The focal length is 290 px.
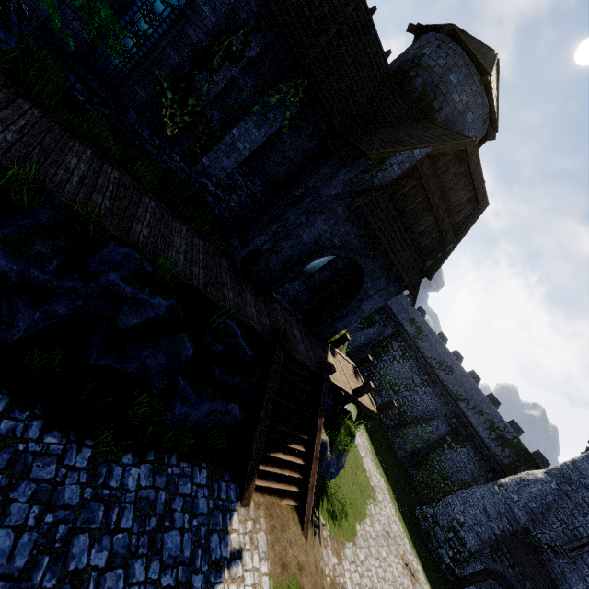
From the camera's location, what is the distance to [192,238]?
9320 millimetres

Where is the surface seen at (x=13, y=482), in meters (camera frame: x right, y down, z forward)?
(-4.11, 2.75, 4.30)

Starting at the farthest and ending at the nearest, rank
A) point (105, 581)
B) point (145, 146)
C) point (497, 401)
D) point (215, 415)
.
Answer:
point (497, 401), point (145, 146), point (215, 415), point (105, 581)

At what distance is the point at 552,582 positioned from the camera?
1873cm

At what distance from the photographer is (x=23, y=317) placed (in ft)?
16.7

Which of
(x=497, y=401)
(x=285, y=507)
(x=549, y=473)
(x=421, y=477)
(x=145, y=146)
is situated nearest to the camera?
(x=285, y=507)

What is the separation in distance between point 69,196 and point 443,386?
3431cm

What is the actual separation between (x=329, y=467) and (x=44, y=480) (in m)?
9.58

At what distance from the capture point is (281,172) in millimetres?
11875

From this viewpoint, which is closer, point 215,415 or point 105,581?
point 105,581

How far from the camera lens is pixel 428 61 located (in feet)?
39.7

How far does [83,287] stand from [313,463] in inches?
345

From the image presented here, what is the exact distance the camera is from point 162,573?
5160 millimetres

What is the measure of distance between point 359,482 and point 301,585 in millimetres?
11609

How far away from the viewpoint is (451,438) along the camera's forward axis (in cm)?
2856

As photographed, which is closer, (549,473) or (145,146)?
(145,146)

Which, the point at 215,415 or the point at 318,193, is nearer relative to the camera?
the point at 215,415

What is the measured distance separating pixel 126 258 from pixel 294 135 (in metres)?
8.14

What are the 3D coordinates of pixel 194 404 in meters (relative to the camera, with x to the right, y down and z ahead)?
(-2.29, 2.52, 6.74)

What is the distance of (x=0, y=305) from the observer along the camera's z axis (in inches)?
203

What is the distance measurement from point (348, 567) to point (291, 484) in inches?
275

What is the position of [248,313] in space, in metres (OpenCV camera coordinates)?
(-1.49, 0.60, 9.43)

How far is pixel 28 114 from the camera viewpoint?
6.24m
